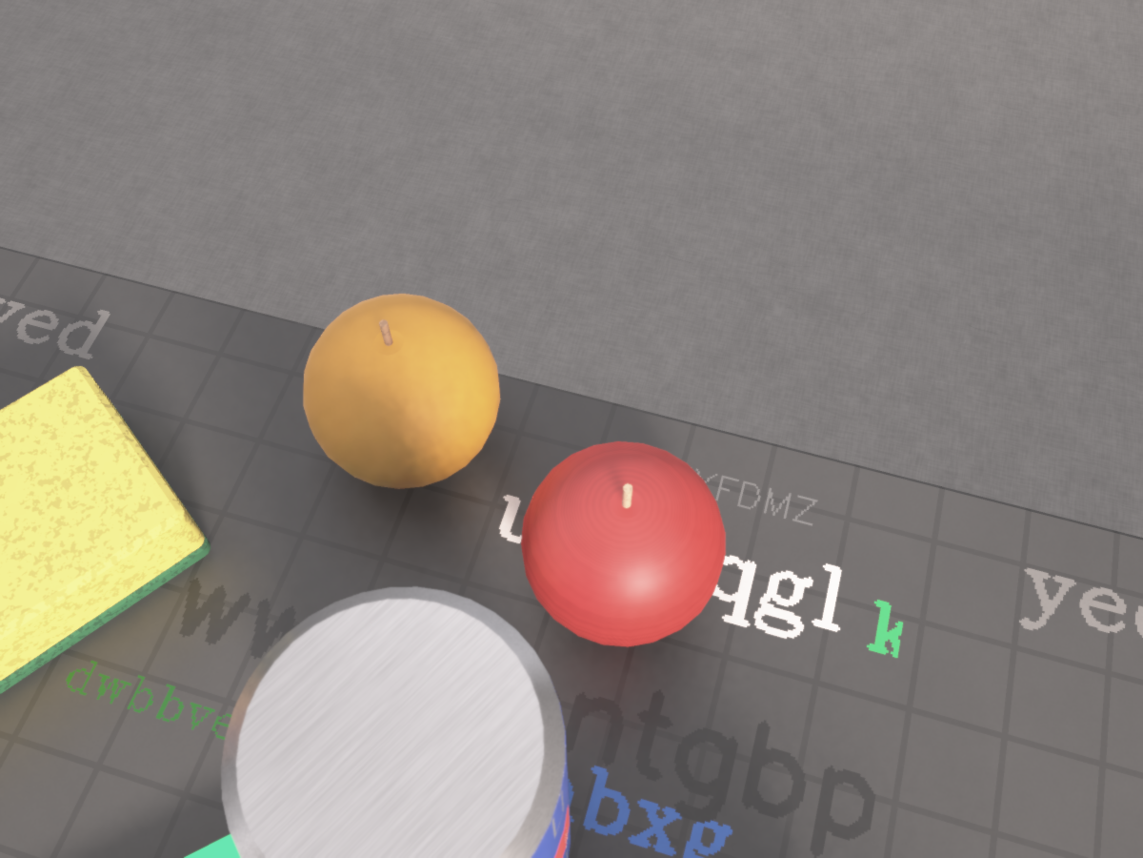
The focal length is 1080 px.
Operator: Distance from camera to the spot at pixel column 824, row 825: does it exceed 39 cm?
Robot: nope
Operator: Guess how far the spot at pixel column 551, row 525 is from the lens.
Robot: 30.4 cm
Operator: Quick one: depth of the spot at pixel column 295, row 838?
Robot: 19.6 cm
Operator: Need depth of the spot at pixel column 672, row 450 from the camera.
Robot: 37.0 cm
Operator: Range to the spot at pixel column 372, row 813?
Robot: 19.8 cm
